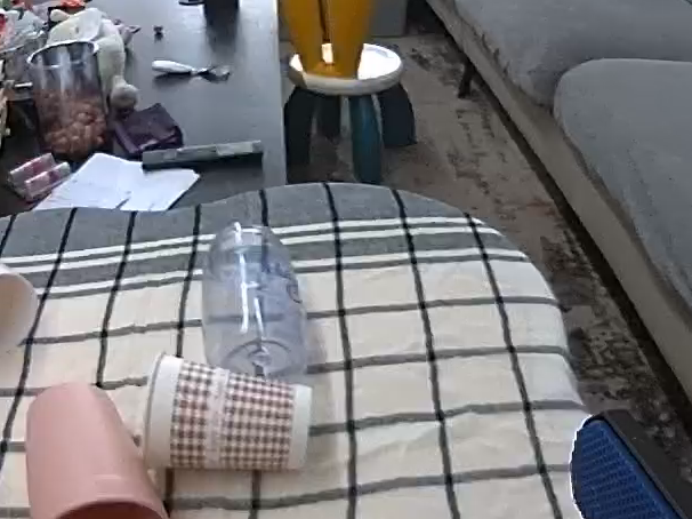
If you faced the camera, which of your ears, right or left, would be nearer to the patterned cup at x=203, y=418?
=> right
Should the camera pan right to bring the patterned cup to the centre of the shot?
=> no
